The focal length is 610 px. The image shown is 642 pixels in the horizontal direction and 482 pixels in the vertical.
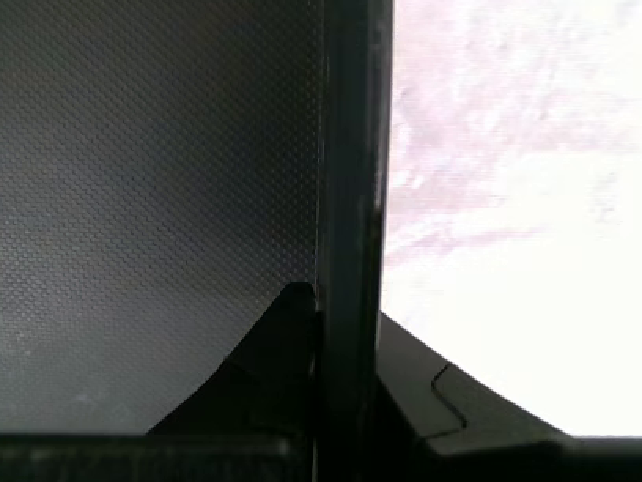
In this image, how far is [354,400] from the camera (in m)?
0.074

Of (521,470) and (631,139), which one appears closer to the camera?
(521,470)

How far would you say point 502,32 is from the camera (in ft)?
0.822

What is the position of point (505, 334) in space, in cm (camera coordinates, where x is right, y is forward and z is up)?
(8.0, 27.5, -4.0)

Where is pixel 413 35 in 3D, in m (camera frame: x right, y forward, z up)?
(0.038, 0.252, 0.086)

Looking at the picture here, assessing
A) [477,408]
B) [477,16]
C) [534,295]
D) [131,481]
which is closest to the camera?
[131,481]

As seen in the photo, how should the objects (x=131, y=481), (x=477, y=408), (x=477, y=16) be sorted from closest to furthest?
1. (x=131, y=481)
2. (x=477, y=408)
3. (x=477, y=16)

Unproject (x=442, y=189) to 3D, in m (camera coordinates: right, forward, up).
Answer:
(0.051, 0.265, 0.022)

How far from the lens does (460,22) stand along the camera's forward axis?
9.86 inches

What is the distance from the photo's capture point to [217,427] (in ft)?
0.192

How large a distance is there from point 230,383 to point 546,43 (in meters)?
0.230

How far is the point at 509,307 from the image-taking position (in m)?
0.273

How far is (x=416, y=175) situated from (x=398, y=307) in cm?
5.9

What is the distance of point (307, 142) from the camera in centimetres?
12.6

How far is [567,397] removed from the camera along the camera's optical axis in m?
0.279

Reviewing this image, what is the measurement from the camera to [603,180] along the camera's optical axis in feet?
0.855

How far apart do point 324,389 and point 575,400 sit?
238 mm

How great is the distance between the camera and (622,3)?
9.69 inches

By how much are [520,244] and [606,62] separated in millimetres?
82

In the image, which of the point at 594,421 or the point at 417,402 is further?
the point at 594,421

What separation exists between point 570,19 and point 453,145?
0.067m

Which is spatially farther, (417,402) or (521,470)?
(417,402)

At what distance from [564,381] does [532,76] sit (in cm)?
13.2
